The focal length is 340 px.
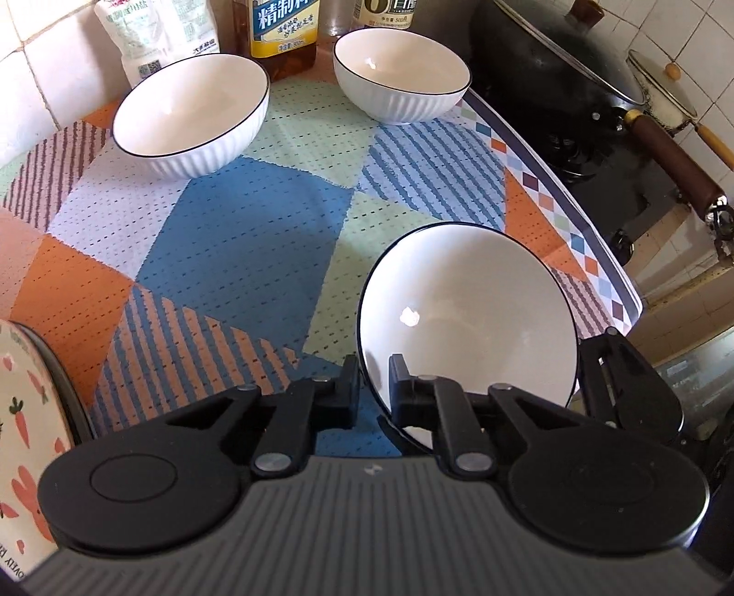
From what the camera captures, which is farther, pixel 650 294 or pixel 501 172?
pixel 650 294

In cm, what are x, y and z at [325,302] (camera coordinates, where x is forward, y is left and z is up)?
(21.2, 2.8, -1.2)

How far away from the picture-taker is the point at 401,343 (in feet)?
0.560

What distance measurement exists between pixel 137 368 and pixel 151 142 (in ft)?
0.551

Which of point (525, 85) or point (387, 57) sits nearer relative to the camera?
point (387, 57)

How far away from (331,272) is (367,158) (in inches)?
4.20

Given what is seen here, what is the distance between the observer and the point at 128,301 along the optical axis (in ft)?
0.616

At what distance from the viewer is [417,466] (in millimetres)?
60

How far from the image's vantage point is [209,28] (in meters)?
0.228

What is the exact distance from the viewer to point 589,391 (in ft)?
0.484

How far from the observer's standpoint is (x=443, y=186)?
0.267m

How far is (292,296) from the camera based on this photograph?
0.210 m

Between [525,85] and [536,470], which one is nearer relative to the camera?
[536,470]

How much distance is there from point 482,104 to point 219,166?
285 mm

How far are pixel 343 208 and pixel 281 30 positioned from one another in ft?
0.617

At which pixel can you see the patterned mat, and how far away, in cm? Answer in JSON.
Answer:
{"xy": [238, 238], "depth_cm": 21.9}

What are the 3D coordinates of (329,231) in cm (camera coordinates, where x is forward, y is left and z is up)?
(23.2, 2.8, 3.6)

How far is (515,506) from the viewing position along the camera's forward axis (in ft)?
0.154
